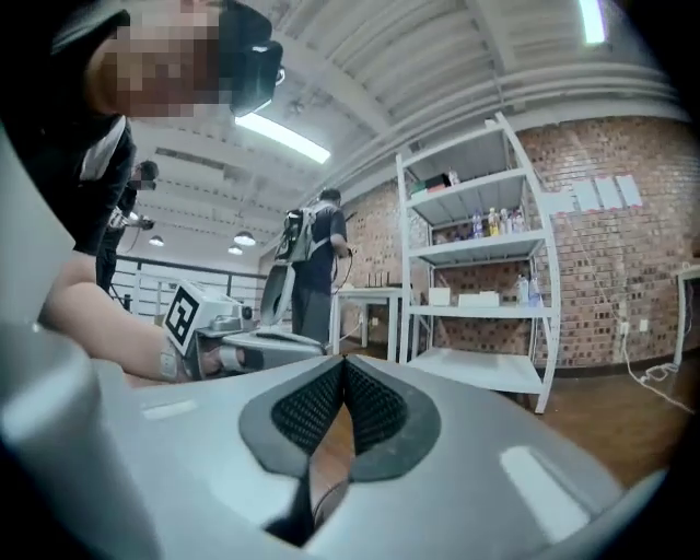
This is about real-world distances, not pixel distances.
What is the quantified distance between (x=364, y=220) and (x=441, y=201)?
4.362ft

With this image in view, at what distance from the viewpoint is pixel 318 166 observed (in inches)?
101.44

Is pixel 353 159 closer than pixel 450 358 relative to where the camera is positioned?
No

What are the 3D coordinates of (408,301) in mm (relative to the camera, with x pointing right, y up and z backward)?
(406, -156, -1110)

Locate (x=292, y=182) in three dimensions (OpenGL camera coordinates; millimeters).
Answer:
(-1049, 1770, -2697)

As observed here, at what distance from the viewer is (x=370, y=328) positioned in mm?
2025

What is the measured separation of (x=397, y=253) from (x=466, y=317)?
0.993 meters

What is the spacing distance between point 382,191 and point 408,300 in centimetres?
168.7

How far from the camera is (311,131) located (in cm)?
182.5

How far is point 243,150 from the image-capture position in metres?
2.012

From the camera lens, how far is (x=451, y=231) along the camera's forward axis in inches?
56.82

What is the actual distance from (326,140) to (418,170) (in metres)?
1.576

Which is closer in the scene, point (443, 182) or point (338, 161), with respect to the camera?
point (443, 182)

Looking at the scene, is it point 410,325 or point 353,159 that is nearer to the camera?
point 410,325

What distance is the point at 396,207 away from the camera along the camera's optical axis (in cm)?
191.5

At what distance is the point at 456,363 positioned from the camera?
3.176 ft

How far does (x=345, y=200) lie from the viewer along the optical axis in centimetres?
276.1
